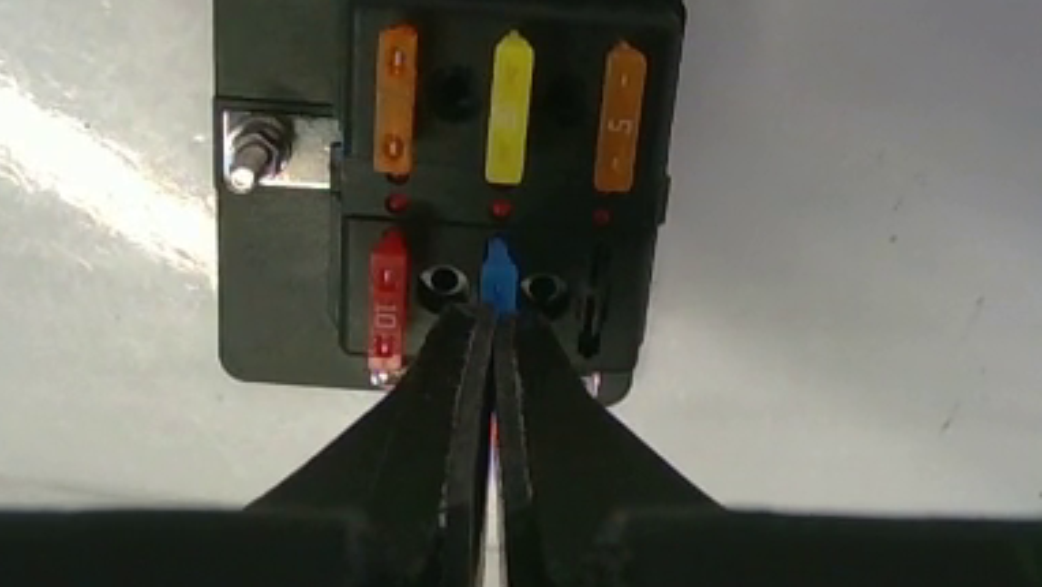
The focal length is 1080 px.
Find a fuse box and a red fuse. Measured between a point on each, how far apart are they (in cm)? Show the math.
Fuse box: at (445, 55), depth ≈ 14.8 cm
Red fuse: at (385, 342), depth ≈ 15.9 cm
Offset in the image plane ≈ 4.2 cm
Depth offset = 15.9 − 14.8 = 1.1 cm
Straight-line distance = √(offset in the image plane² + depth offset²) = √(4.2² + 1.1²) = 4.3 cm
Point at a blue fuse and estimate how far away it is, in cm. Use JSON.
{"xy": [495, 274], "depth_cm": 15.6}
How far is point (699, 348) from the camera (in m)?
0.189
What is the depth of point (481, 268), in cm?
15.8
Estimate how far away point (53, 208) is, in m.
0.181
